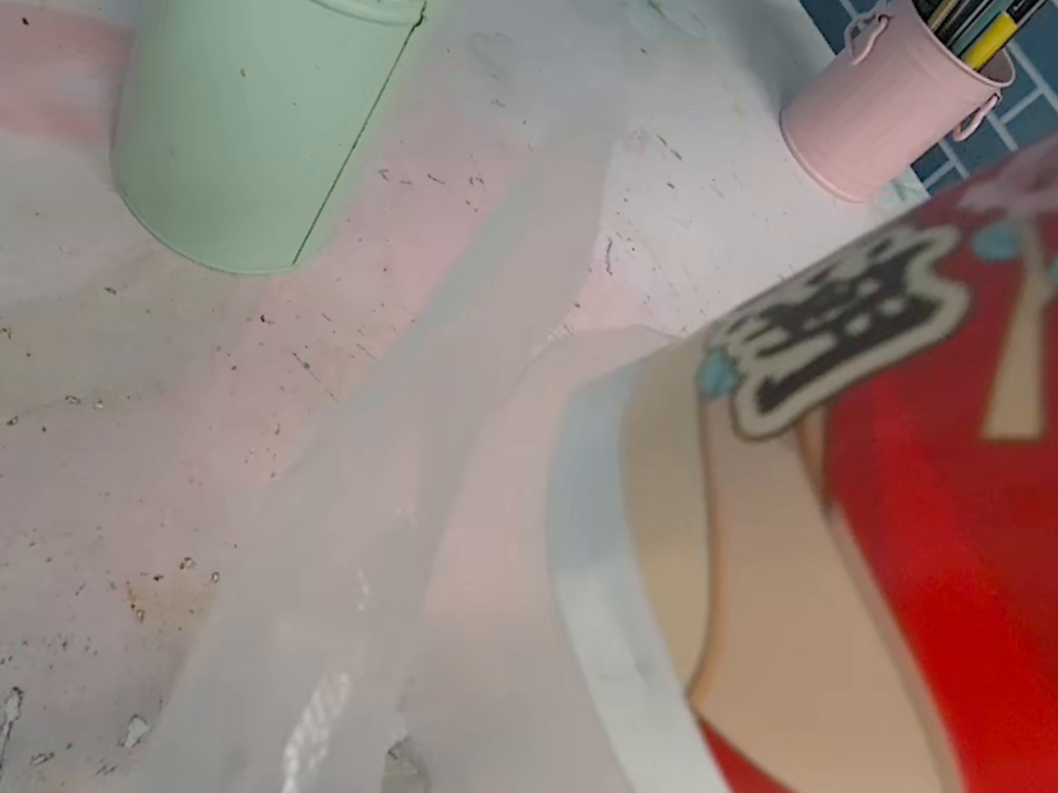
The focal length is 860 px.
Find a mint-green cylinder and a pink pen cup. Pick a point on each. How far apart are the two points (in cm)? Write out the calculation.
Mint-green cylinder: at (290, 4), depth ≈ 27.4 cm
Pink pen cup: at (895, 95), depth ≈ 58.2 cm
Gap across the image ≈ 36.2 cm
Depth gap = 58.2 − 27.4 = 30.8 cm
Straight-line distance = √(gap across the image² + depth gap²) = √(36.2² + 30.8²) = 47.5 cm
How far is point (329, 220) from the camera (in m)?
0.371
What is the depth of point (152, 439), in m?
0.318
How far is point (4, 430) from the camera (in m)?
0.296
